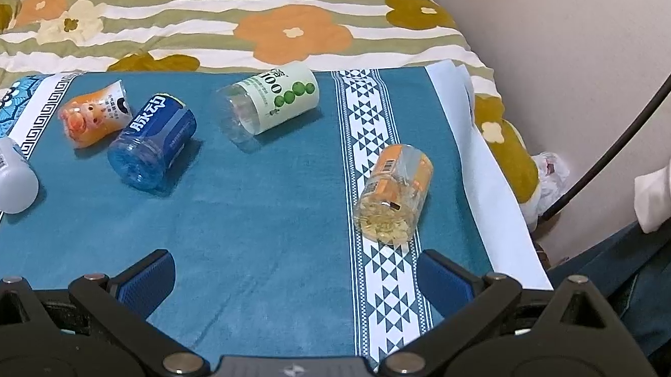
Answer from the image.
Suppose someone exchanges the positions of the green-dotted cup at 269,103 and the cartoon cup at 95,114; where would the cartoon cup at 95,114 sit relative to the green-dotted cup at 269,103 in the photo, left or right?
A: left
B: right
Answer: B
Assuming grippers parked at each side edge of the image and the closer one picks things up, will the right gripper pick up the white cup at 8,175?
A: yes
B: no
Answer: B
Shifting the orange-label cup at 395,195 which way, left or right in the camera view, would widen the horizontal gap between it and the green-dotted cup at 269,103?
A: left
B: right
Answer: B
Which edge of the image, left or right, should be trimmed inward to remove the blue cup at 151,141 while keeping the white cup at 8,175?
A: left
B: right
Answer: B
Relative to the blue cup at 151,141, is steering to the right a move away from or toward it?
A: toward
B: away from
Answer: B
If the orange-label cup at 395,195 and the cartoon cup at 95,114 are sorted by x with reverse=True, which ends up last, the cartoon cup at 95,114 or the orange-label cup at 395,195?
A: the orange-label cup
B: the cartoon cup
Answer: B
